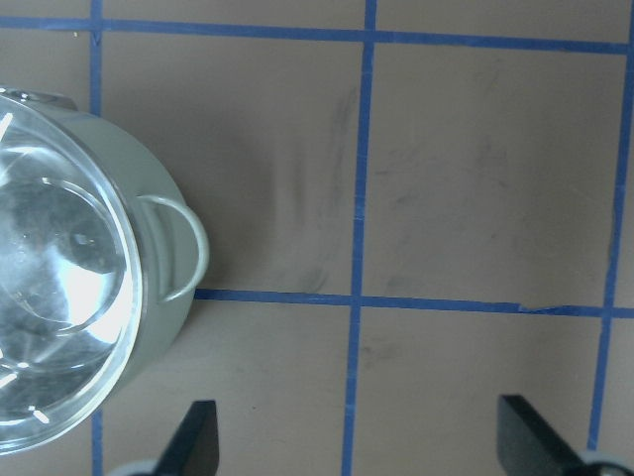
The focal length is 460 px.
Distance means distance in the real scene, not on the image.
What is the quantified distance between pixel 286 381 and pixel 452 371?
158 mm

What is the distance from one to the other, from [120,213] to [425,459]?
36.2 centimetres

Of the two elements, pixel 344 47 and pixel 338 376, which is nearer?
pixel 344 47

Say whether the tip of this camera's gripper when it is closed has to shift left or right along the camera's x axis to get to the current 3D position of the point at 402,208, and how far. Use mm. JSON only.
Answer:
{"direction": "right", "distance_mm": 62}

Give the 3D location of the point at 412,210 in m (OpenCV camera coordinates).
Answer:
(0.082, -0.022, 0.420)

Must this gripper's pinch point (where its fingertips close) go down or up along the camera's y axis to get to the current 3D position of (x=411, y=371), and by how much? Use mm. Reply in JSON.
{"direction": "down", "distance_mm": 70}

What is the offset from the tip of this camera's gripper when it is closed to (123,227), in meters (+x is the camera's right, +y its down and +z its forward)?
(-0.135, -0.065, 0.126)

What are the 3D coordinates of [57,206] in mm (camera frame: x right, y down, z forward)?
(-217, -23, 374)

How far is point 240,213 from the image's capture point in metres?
0.421

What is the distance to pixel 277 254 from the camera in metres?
0.425

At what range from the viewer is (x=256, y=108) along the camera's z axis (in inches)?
16.19

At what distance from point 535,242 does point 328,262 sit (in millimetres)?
192

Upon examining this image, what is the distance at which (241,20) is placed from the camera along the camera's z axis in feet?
1.322

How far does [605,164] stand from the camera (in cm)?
41.4

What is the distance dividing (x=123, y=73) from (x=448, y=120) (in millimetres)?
294

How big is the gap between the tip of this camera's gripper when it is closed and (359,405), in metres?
0.300

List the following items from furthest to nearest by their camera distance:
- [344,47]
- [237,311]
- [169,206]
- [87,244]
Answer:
[237,311], [344,47], [87,244], [169,206]

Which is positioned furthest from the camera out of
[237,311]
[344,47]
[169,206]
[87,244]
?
[237,311]

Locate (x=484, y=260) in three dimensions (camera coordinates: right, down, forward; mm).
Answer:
(150, 24, 424)

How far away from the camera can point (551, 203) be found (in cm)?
41.8

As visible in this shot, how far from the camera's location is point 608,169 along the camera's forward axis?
1.361 ft

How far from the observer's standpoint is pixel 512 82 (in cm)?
40.7

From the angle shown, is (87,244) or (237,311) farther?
(237,311)

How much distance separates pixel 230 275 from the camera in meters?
0.427

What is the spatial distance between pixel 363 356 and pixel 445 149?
8.15 inches

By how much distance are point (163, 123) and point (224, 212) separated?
0.316ft
